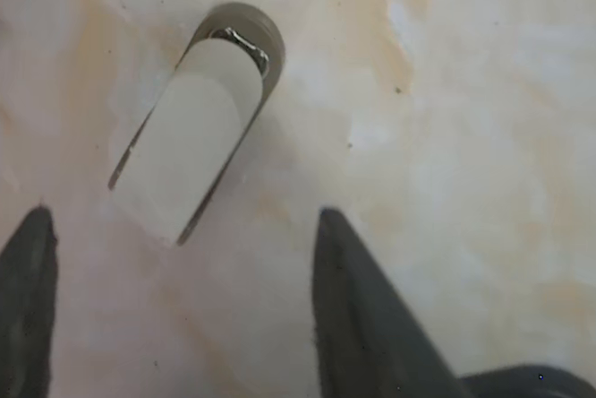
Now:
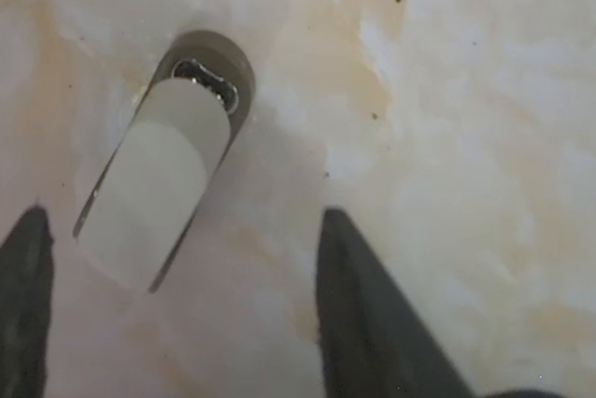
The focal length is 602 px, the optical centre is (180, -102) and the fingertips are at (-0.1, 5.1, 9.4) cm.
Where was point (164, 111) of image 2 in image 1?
[205, 65]
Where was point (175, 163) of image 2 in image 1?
[212, 118]
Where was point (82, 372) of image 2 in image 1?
[107, 330]
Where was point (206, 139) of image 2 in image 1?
[243, 94]
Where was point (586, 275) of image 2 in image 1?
out of view
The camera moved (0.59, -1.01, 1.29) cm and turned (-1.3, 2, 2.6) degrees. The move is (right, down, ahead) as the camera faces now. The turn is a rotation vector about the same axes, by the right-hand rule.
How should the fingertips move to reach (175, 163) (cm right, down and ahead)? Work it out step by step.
In image 1: (212, 118)
Lens distortion: small
With the camera's turn undone = (212, 118) rotated by (1.3, -2, -2.6) degrees = (200, 101)
Shift in y = 101 - 163 = -62 px
Pixels from centre = 101 - (-102) = 203 px
Depth = (focal length * move down - pixels from centre * move ahead) / shift = (602 * (-1.01) - 203 * 1.29) / (-62) = (-608.02 - 261.87) / (-62) = -869.89 / (-62) = 14.0 cm
Right of the camera: about -0.1 cm
Down from the camera: about 5.8 cm
From the fingertips = (right, down, depth) - fingertips = (-0.1, 5.8, 14.0) - (-0.1, 5.1, 9.4) = (0.0, 0.7, 4.6) cm
Would the fingertips close on that exact spot? no
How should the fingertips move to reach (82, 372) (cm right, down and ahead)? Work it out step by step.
In image 1: (107, 330)
Lens distortion: small
With the camera's turn undone = (107, 330) rotated by (1.3, -2, -2.6) degrees = (106, 315)
Shift in y = 315 - 372 = -57 px
Pixels from centre = 315 - (-102) = 417 px
Depth = (focal length * move down - pixels from centre * move ahead) / shift = (602 * (-1.01) - 417 * 1.29) / (-57) = (-608.02 - 537.93) / (-57) = -1145.95 / (-57) = 20.1 cm
Right of the camera: about -3.2 cm
Down from the camera: about 14.8 cm
From the fingertips = (right, down, depth) - fingertips = (-3.2, 14.8, 20.1) - (-0.1, 5.1, 9.4) = (-3.1, 9.7, 10.7) cm
Would the fingertips close on that exact spot? no
